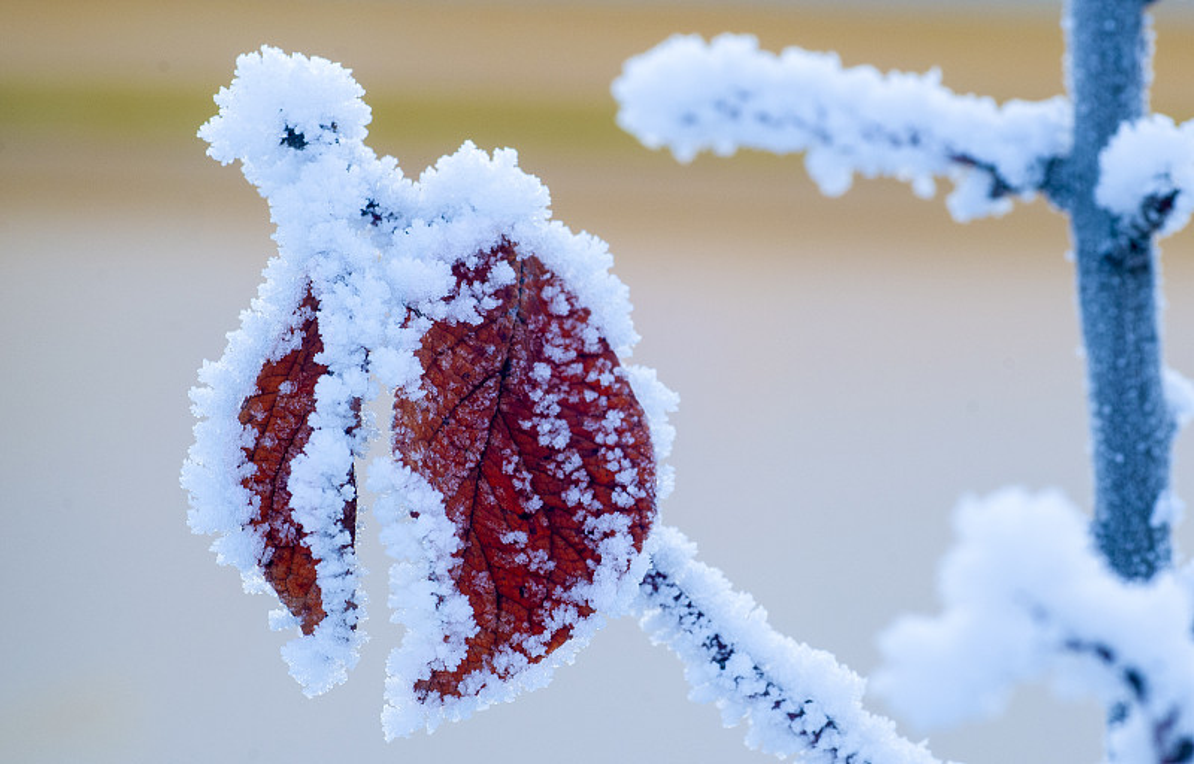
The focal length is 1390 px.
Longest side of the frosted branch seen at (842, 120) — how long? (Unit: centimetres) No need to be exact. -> roughly 4 cm
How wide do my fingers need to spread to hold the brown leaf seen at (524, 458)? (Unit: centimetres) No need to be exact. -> roughly 3 cm
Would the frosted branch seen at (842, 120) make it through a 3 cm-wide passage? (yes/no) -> yes
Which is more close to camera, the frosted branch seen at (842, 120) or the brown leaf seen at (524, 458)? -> the frosted branch
